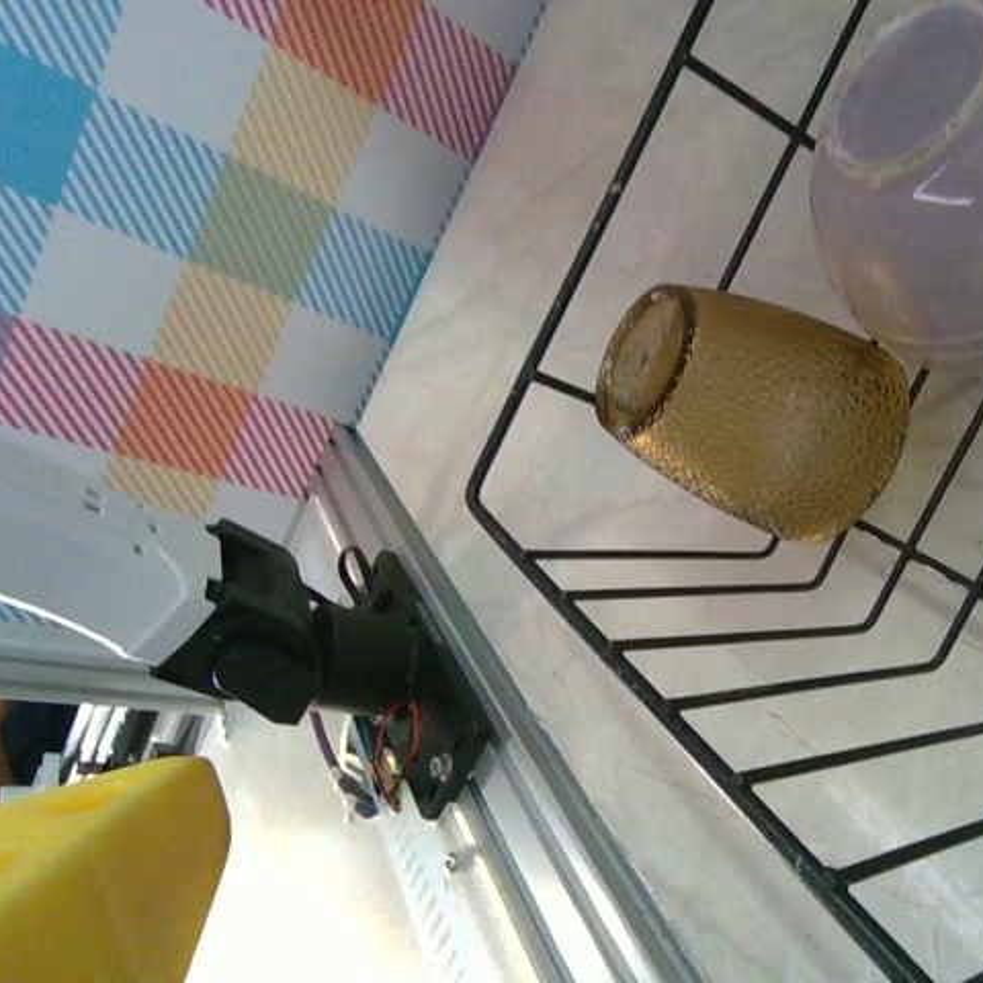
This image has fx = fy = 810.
**Question:** Suppose a robot must pull the amber textured cup, not push it, so it ends up further off-centre in the image. Which side of the amber textured cup should the gripper hold, left or right?
**Answer:** right

**Question:** If this picture were projected onto a screen, which side would the amber textured cup be on for the audience in front: left or right?
**Answer:** right

